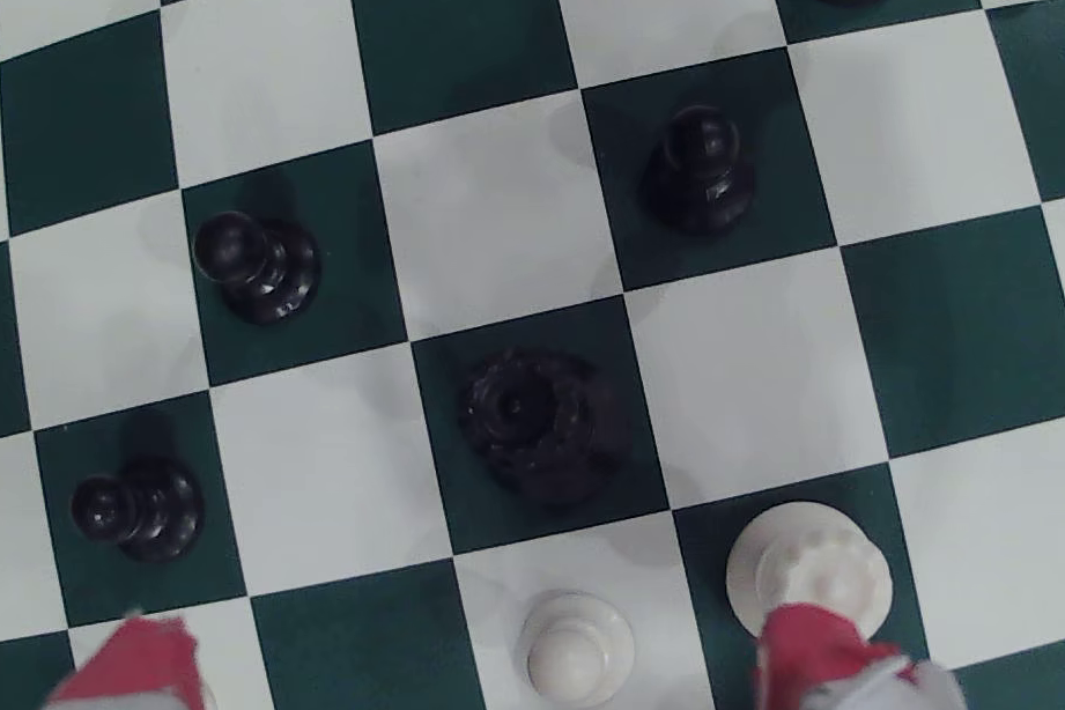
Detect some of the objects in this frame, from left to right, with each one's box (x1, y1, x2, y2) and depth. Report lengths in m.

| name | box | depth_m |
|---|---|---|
| black chess pawn | [69, 457, 204, 563] | 0.232 |
| black chess pawn | [194, 212, 320, 325] | 0.234 |
| white chess pawn | [519, 592, 635, 710] | 0.209 |
| white chess pawn | [726, 502, 893, 638] | 0.223 |

